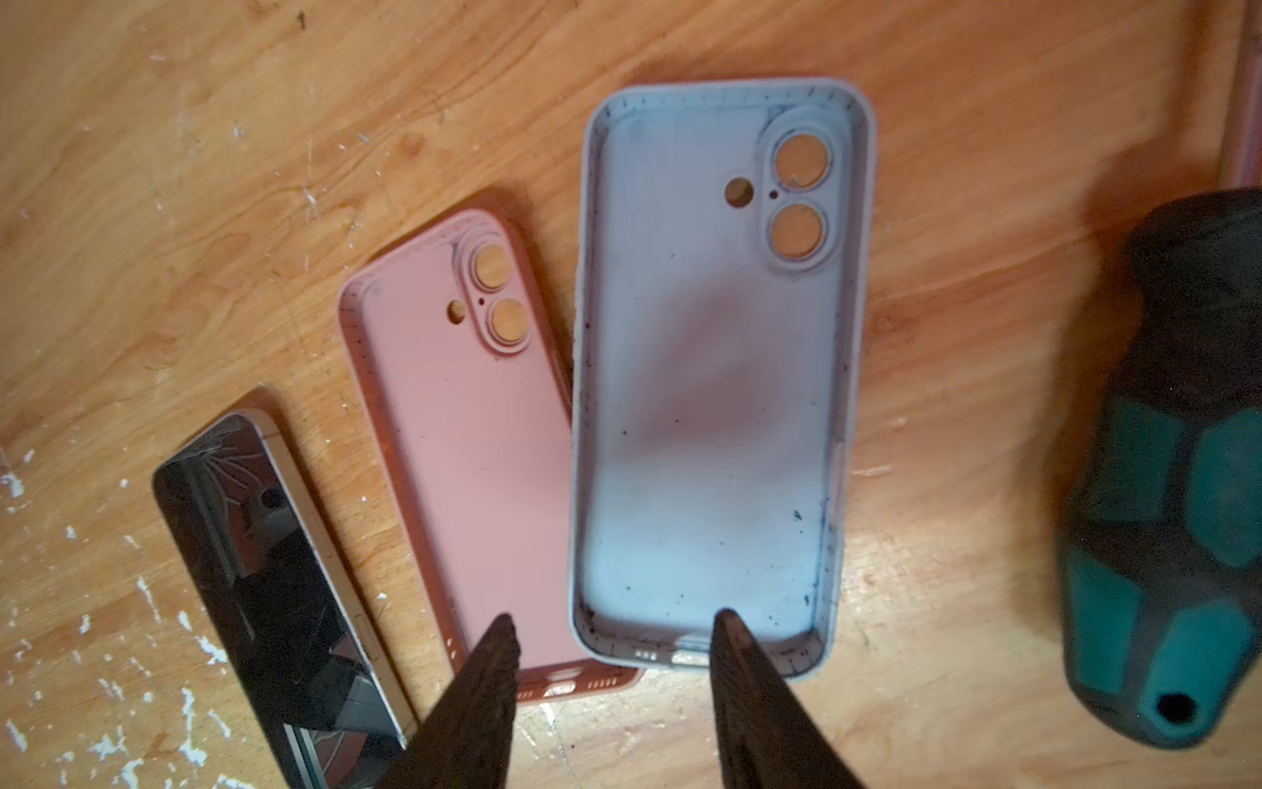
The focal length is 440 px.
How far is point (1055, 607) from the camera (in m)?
0.12
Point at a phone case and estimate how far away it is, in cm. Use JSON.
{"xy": [716, 335], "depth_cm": 12.7}
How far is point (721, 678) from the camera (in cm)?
8.8
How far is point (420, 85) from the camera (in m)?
0.15
